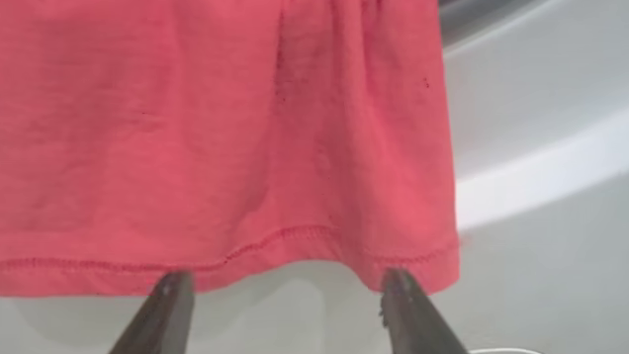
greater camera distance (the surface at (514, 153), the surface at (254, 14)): the surface at (514, 153)
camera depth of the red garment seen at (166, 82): 15.0 cm
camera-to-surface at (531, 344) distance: 30.2 cm
